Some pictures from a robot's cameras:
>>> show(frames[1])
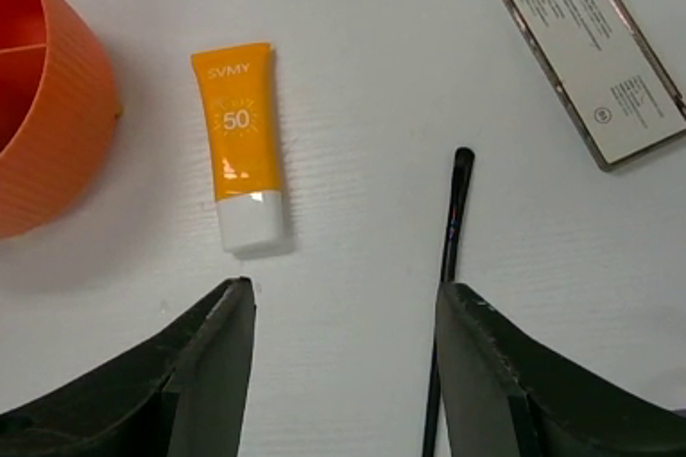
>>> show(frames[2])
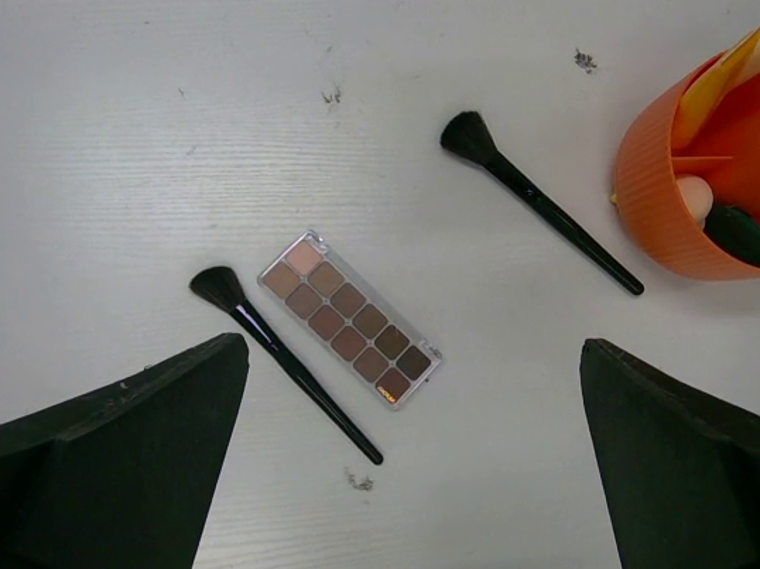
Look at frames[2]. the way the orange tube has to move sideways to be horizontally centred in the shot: left.
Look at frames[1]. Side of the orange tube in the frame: left.
